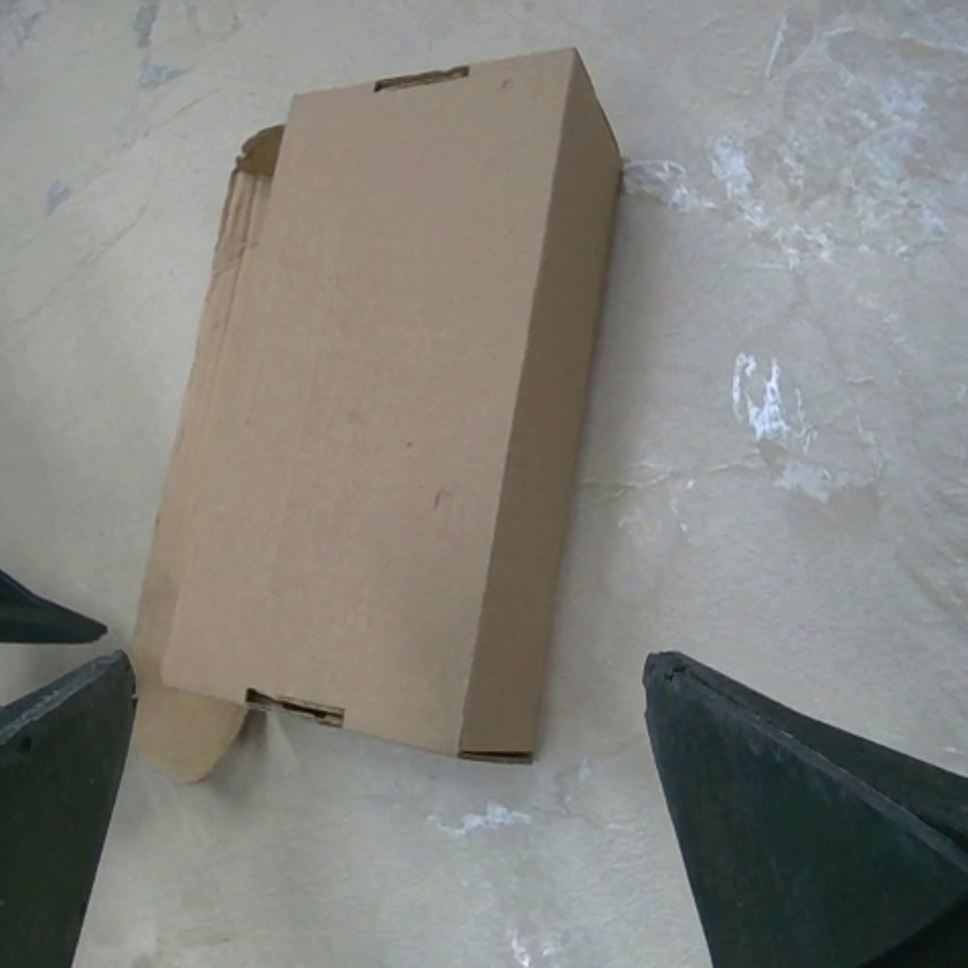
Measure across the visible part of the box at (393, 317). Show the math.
Physical size: about 17.8 cm
Edges: (334, 724), (430, 73)
Size in pixels = sqrt((430 - 334)^2 + (724 - 73)^2) = 658 px
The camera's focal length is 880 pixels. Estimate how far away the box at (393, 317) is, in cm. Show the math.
Distance from the camera = focal length * physical size / size in pixels = 880 * 17.8 / 658 = 23.8 cm
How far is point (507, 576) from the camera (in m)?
0.210
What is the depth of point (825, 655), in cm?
21.0
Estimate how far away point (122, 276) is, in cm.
37.0
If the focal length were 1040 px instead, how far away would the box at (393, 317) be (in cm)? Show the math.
Distance from the camera = focal length * physical size / size in pixels = 1040 * 17.8 / 658 = 28.1 cm
